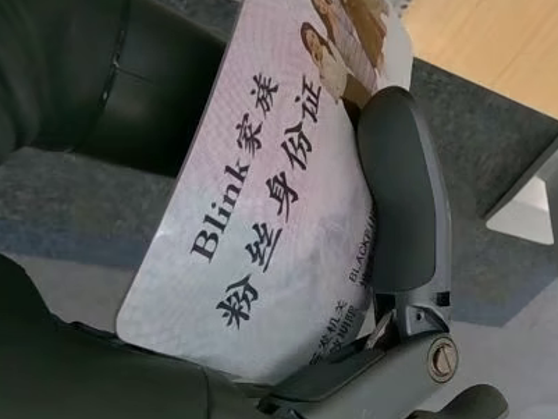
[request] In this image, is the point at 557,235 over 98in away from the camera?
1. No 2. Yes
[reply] 1. No
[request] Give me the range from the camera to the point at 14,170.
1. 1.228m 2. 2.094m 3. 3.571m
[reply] 1. 1.228m
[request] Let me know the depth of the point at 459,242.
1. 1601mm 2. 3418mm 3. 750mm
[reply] 1. 1601mm
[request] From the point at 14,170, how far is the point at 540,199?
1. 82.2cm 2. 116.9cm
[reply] 2. 116.9cm
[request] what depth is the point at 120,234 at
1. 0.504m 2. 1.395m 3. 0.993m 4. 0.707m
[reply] 2. 1.395m
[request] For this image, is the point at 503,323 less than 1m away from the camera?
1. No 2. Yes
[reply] 1. No
